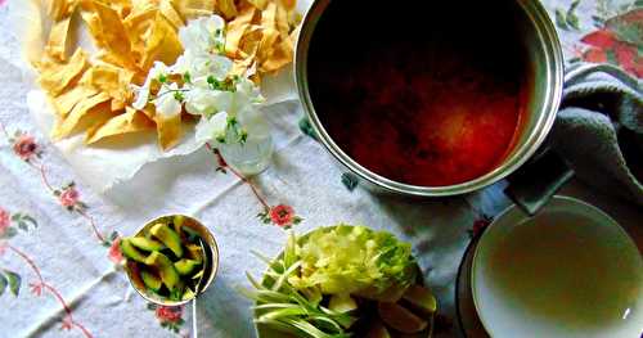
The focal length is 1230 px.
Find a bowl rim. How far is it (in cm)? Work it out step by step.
Position in the image: (210, 246)
Endpoints: (145, 300), (206, 226)
Size in the image = sqrt((206 - 145)^2 + (300 - 226)^2) = 96 px
Real size: about 8.9 cm
Distance = focal length * real size / size in the image = 1230 * 8.9 / 96 = 114.0 cm
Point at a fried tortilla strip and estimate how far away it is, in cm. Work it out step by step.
Position in the image: (121, 126)
Endpoints: (85, 138), (151, 120)
Size in the image = sqrt((151 - 85)^2 + (138 - 120)^2) = 68 px
Real size: about 6.6 cm
Distance = focal length * real size / size in the image = 1230 * 6.6 / 68 = 119.4 cm
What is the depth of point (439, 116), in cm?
116.0
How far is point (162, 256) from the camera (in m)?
1.13
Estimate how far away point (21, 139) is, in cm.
121.4
